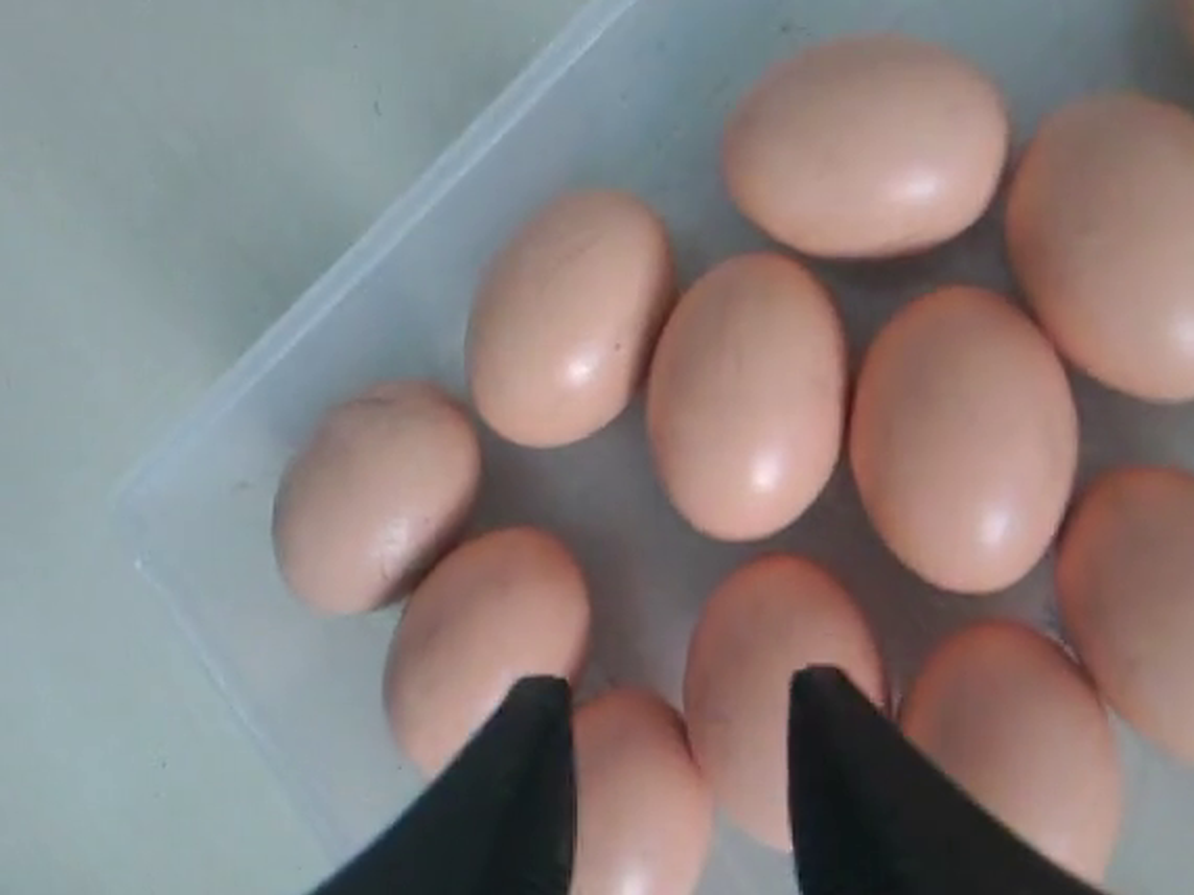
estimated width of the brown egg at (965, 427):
4.1 cm
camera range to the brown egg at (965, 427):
18.6 cm
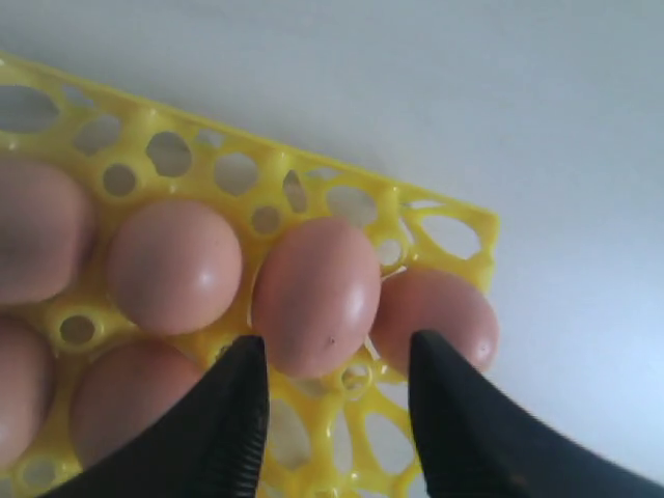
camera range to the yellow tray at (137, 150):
16.6 cm
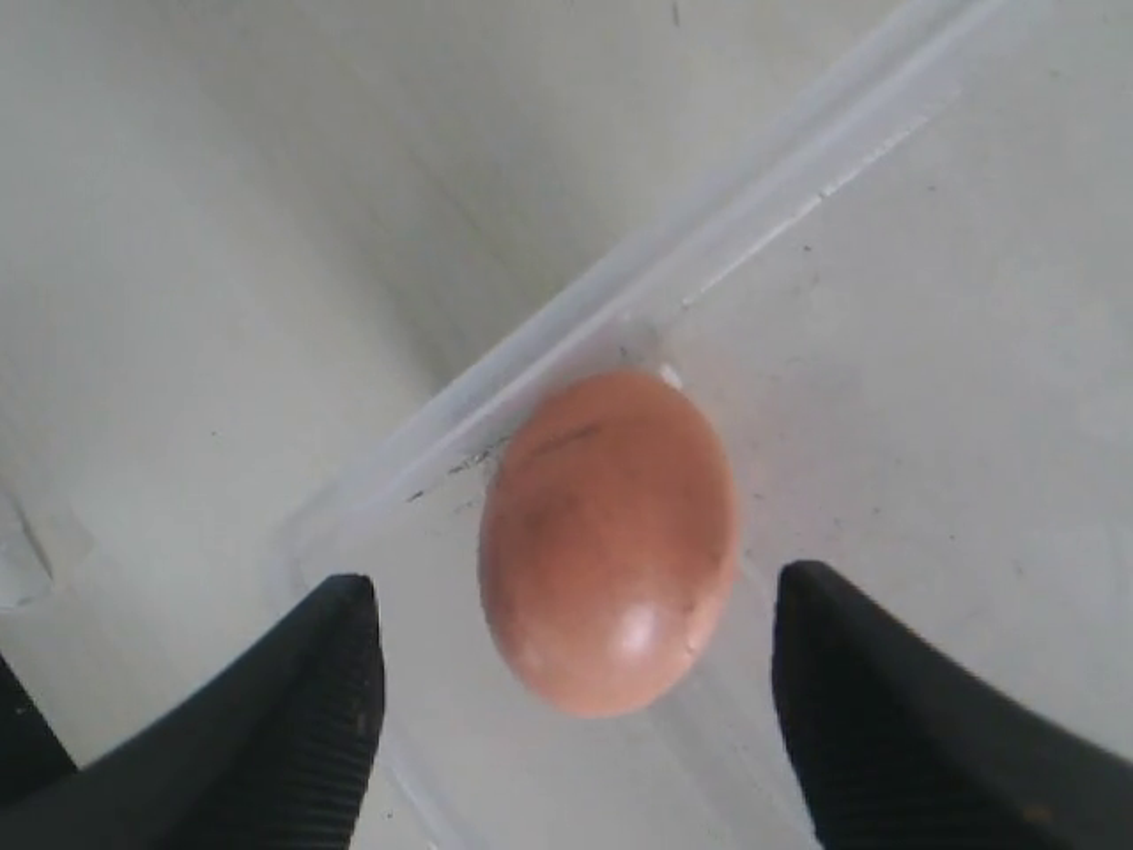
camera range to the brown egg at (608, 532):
12.7 cm
